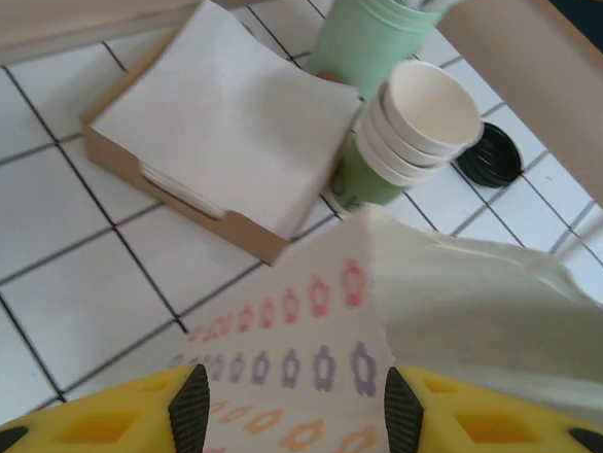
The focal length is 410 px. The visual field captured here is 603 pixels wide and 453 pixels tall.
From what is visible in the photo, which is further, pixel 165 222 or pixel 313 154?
pixel 313 154

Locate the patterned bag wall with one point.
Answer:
[304,337]

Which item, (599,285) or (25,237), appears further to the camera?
(599,285)

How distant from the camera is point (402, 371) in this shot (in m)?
0.086

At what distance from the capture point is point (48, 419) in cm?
6.6

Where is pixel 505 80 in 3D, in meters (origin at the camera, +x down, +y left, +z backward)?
(-0.243, -0.341, -0.689)

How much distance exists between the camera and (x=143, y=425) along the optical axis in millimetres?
64

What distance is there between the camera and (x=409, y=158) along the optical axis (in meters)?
0.332

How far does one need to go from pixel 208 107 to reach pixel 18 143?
17.4 cm

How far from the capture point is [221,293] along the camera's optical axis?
1.197 ft

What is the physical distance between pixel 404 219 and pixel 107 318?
0.327 metres

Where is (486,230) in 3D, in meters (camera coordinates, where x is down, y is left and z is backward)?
(0.005, -0.232, -0.514)

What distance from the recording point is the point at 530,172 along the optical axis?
59.6 cm

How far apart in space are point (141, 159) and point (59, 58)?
0.174 m

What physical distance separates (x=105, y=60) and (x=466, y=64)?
533 millimetres

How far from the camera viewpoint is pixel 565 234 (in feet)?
1.848

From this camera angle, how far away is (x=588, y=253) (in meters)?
0.562

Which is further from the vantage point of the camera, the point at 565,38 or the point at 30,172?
the point at 565,38
